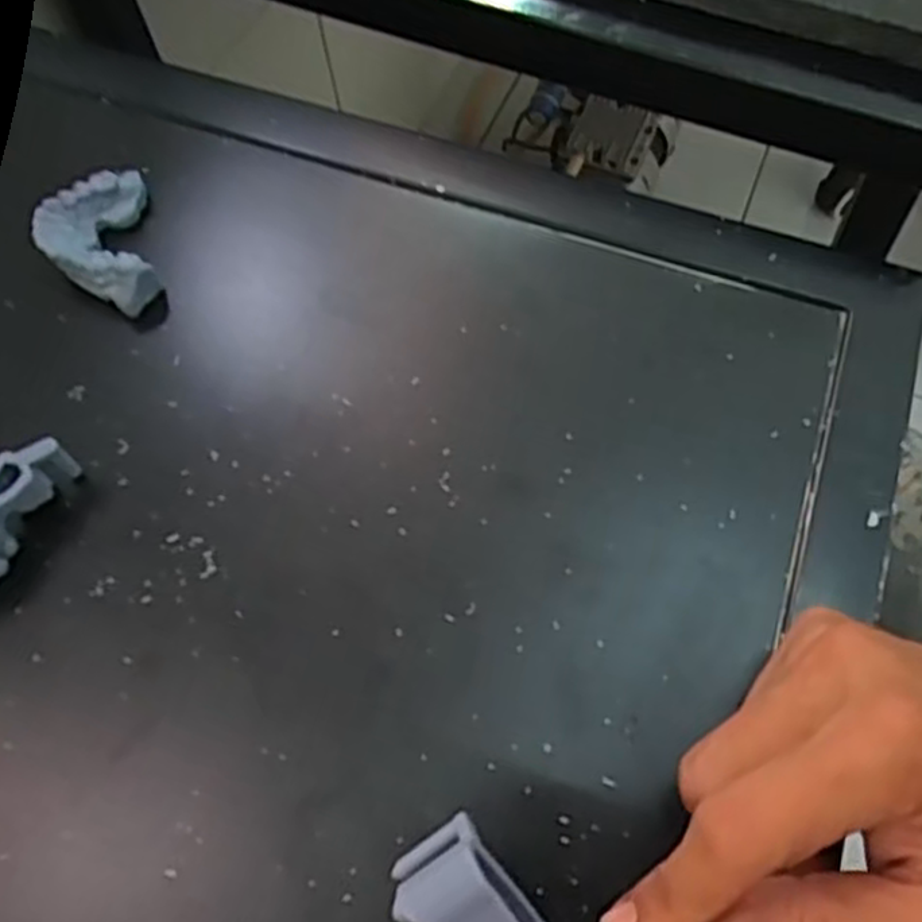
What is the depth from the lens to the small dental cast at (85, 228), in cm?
38.8
